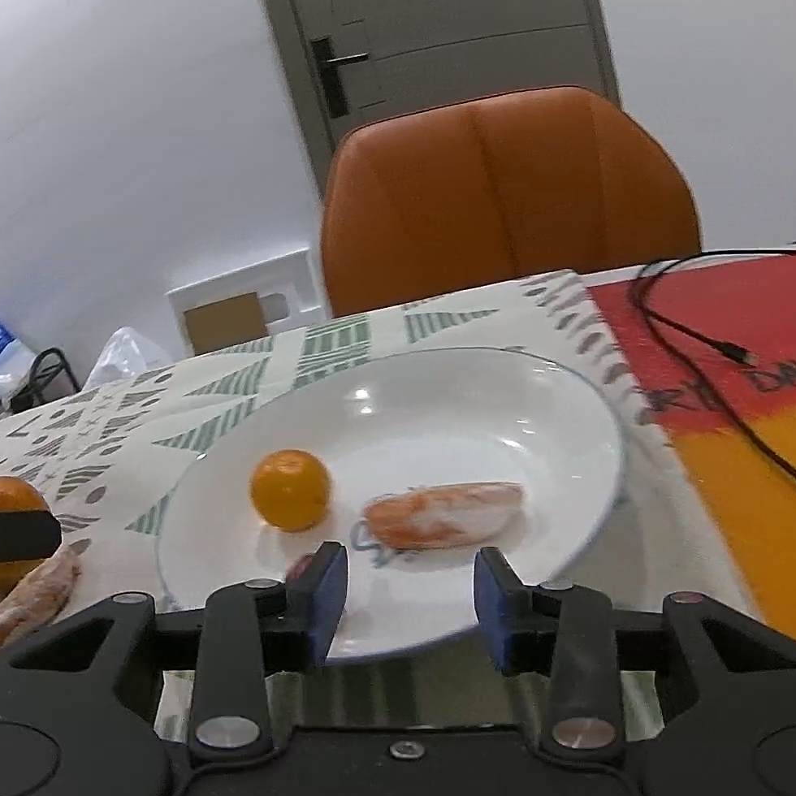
The width across the small orange at (288, 483) works out to 4cm.
The white plate lies at roughly 32cm from the camera.
From where the picture was taken, the small orange at (288, 483) is about 27cm away.
